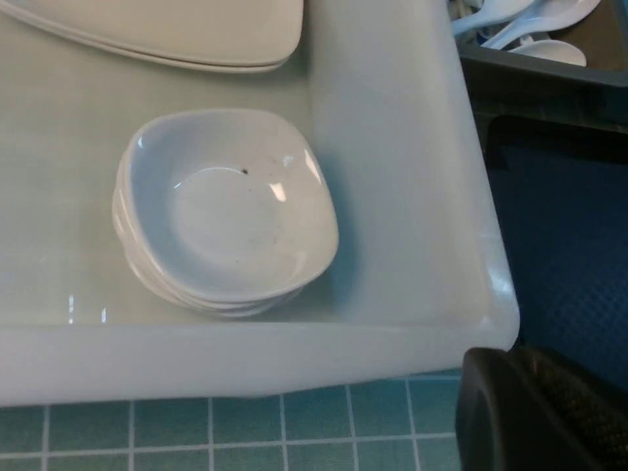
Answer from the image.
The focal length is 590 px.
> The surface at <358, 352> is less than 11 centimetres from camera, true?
no
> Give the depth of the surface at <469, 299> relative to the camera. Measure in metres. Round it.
0.31 metres
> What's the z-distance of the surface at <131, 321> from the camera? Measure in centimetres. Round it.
37 centimetres
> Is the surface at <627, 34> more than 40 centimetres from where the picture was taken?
yes
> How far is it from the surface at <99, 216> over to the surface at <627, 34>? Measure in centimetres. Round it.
46 centimetres
